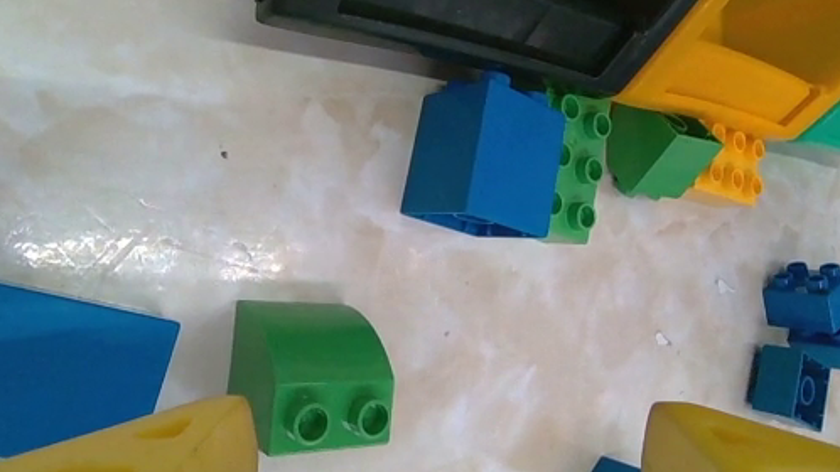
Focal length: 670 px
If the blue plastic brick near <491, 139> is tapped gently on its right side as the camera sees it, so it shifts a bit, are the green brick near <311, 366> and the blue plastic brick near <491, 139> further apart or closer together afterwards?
Closer together.

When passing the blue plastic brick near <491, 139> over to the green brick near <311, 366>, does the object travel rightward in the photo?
No.

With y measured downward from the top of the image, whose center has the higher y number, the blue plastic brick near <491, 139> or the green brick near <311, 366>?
The green brick.

